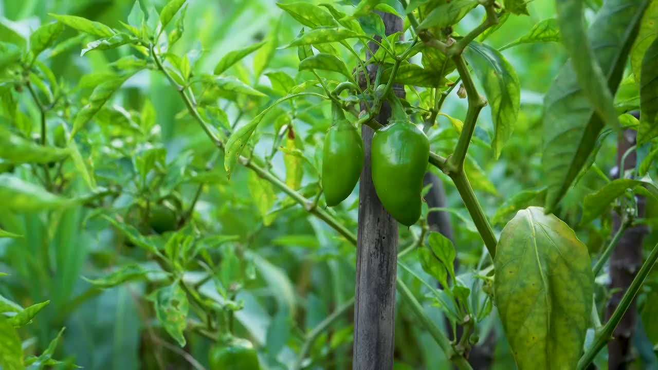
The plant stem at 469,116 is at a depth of 51.9 centimeters.
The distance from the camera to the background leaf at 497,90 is 50.9 centimeters.
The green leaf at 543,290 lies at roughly 53.6 centimeters from the camera.
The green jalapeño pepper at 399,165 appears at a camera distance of 51.6 centimeters.
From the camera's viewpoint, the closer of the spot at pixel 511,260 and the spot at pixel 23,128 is the spot at pixel 511,260.
